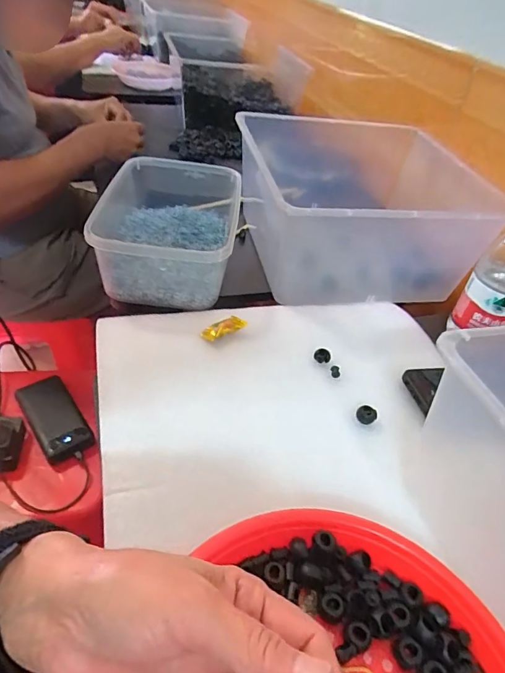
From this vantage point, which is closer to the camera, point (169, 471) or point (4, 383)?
point (169, 471)

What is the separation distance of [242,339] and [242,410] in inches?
3.67

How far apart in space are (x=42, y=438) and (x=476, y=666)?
1.958 ft

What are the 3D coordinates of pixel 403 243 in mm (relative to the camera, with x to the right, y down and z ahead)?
(205, -127, 605)

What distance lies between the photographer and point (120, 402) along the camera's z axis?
1.343 ft

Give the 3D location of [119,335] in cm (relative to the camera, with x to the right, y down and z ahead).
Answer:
(-14.1, -0.1, 46.8)

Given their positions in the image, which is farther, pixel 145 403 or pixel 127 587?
pixel 145 403

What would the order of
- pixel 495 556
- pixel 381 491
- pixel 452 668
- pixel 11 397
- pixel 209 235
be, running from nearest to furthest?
1. pixel 452 668
2. pixel 495 556
3. pixel 381 491
4. pixel 209 235
5. pixel 11 397

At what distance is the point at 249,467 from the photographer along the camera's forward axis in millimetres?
383

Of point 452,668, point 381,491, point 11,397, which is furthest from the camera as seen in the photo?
point 11,397

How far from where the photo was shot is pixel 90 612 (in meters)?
0.180

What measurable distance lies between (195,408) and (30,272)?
58.3cm

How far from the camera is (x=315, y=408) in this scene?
1.410 ft

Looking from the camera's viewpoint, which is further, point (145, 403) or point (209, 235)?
point (209, 235)

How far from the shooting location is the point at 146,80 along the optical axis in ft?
3.568

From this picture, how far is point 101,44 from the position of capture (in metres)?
1.237

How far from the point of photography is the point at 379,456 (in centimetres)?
39.7

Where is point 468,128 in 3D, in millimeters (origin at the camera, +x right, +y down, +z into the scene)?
(306, -294, 628)

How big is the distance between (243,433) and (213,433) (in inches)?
1.09

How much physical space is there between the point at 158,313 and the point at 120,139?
15.94 inches

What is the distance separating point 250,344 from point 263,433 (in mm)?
113

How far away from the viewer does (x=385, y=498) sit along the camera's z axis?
1.211 ft

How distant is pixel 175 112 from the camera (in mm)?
1032
